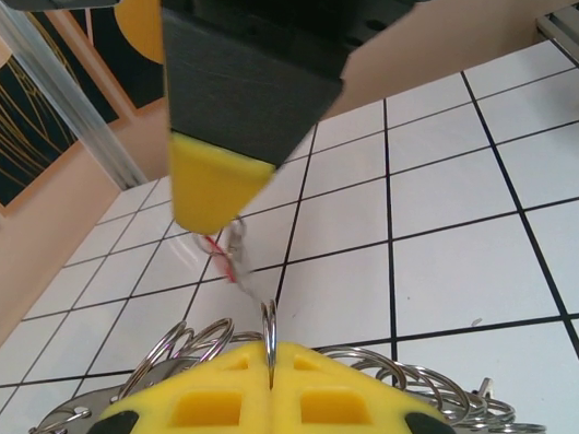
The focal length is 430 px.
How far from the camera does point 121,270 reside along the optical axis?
54.4 cm

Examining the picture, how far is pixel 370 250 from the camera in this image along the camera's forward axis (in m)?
0.373

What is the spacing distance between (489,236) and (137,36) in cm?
61.7

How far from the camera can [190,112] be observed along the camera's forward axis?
124mm

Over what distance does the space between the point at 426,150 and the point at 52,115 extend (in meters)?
0.642

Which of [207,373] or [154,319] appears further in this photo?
[154,319]

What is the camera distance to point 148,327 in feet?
1.397

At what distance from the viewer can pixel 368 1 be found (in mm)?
117

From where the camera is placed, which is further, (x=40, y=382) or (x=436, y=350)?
(x=40, y=382)

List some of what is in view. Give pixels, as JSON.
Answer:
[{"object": "red tag", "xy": [224, 258]}]

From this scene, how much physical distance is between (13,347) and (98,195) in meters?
0.343

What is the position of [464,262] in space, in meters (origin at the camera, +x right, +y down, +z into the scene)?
(0.126, 0.033, 0.319)

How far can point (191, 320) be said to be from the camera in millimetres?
406

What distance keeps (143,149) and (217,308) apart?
0.515 metres

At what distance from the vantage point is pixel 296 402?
68 mm

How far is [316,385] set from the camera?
0.241 ft

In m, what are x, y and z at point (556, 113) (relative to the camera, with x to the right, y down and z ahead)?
(0.245, -0.096, 0.406)

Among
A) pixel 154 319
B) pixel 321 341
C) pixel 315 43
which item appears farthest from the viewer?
pixel 154 319
